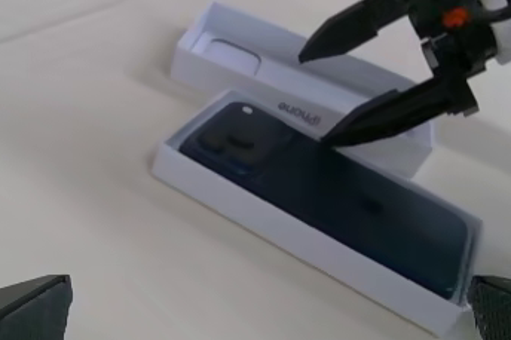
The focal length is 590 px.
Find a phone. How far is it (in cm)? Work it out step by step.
Position in the image: (421, 256)
Opposite edges: (206, 124), (466, 263)
Span in the image = sqrt((466 - 206)^2 + (263 - 124)^2) = 295 px
Actual span: about 15.0 cm
Depth = focal length * actual span / span in the image = 590 * 15.0 / 295 = 30.0 cm
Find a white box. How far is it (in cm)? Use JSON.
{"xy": [233, 51], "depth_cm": 40.1}
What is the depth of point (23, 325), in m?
0.080
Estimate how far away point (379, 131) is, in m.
0.322
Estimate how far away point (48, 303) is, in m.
0.091
